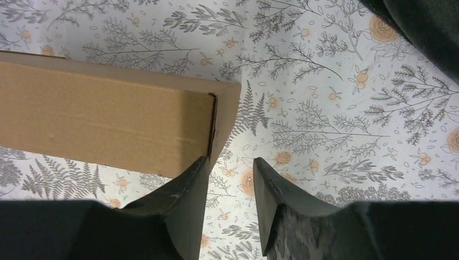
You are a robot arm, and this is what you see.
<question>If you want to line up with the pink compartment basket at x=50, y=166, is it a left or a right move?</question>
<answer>I don't see a pink compartment basket.</answer>
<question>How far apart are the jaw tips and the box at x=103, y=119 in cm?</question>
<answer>Approx. 9 centimeters.</answer>
